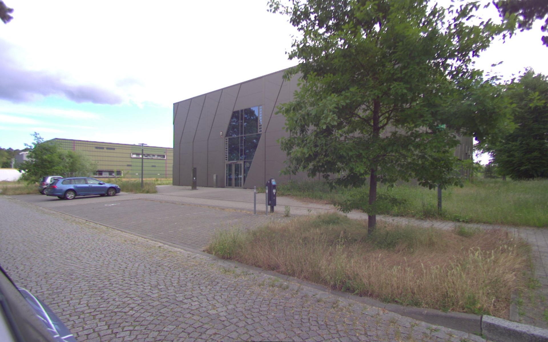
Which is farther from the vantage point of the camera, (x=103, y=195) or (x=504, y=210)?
(x=103, y=195)

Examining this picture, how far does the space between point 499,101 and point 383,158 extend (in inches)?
76.4

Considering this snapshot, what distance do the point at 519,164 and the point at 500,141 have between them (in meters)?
43.9

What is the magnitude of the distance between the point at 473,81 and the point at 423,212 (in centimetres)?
645

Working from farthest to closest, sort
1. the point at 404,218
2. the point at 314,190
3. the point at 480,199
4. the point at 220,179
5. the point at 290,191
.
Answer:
the point at 220,179 → the point at 290,191 → the point at 314,190 → the point at 480,199 → the point at 404,218

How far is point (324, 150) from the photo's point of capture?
16.3ft

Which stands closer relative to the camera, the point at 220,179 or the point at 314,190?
the point at 314,190

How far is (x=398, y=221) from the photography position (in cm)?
828

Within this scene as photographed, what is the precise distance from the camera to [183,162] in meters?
33.5

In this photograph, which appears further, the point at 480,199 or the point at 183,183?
the point at 183,183

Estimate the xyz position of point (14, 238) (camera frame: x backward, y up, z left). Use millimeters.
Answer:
(-7023, -1635, 6307)

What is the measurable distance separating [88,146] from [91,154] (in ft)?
7.18

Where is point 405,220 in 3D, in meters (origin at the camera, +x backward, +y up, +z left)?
(-9.44, -1.64, -4.49)

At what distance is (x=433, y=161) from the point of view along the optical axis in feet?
19.8

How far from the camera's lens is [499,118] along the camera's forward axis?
4.31 meters

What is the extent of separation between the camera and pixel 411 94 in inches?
188

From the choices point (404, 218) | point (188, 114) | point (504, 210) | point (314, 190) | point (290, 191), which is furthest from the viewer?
point (188, 114)

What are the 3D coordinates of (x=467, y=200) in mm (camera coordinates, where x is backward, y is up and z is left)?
(-11118, -1156, -7736)

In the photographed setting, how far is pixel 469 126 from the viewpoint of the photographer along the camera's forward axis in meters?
5.23

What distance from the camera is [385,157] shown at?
5.48 m

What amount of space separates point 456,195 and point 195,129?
26.2m

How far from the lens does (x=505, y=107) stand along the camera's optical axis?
413cm

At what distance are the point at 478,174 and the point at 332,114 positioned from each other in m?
4.35
